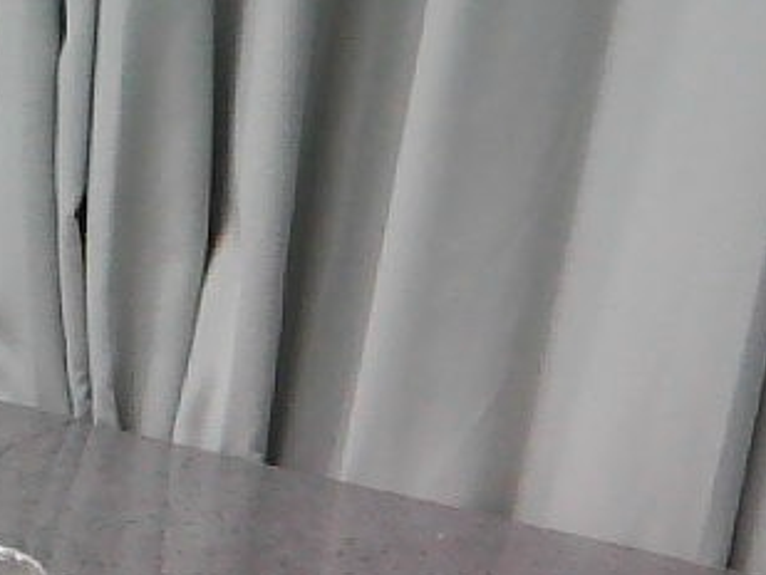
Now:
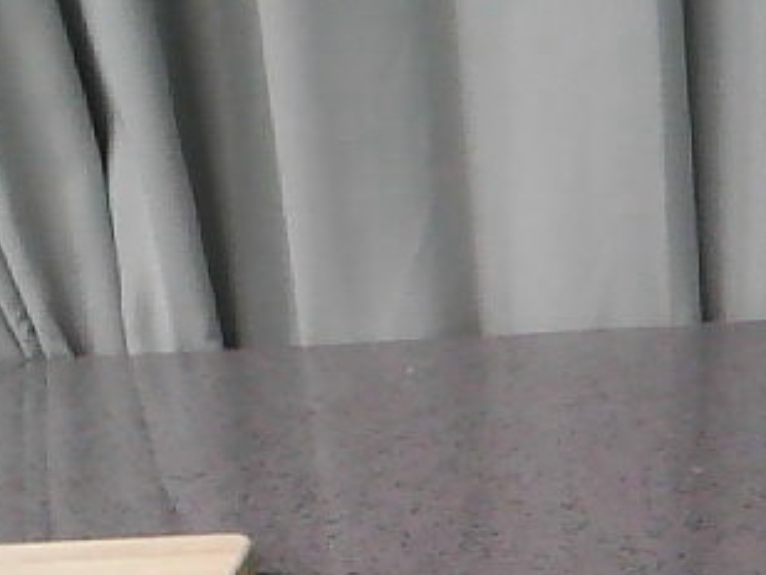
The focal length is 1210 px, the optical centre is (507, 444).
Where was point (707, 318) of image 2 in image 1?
[732, 567]
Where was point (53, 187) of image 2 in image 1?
[155, 268]
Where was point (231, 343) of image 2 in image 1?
[274, 460]
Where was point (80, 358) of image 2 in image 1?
[126, 433]
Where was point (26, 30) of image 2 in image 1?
[179, 124]
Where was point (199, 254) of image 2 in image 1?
[271, 367]
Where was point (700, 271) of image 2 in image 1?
[737, 518]
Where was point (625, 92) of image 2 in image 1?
[714, 337]
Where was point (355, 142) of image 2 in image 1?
[450, 309]
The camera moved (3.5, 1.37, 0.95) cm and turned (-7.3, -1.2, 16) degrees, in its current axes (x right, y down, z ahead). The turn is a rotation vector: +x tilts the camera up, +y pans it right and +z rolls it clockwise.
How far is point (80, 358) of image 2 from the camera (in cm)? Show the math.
Match in image 1: (126, 433)
Lens distortion: small
Without the rotation = (126, 433) rotated by (7.3, 1.2, -16) degrees = (142, 383)
Parallax in x = 142 − 80 = 62 px
Pixels from centre = 142 − 507 = -365 px
Depth = (focal length × move right − pixels from centre × move ahead) ÷ parallax = (1210 × 3.5 − (-365) × 0.95) ÷ 62 = (4235 − (-346.75)) ÷ 62 = 4581.75 ÷ 62 = 73.9 cm
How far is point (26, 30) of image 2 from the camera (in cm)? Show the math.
Match in image 1: (179, 124)
Lens distortion: small
Without the rotation = (179, 124) rotated by (7.3, 1.2, -16) degrees = (94, 62)
Parallax in x = 94 − 26 = 68 px
Pixels from centre = 94 − 507 = -413 px
Depth = (focal length × move right − pixels from centre × move ahead) ÷ parallax = (1210 × 3.5 − (-413) × 0.95) ÷ 68 = (4235 − (-392.35)) ÷ 68 = 4627.35 ÷ 68 = 68.0 cm
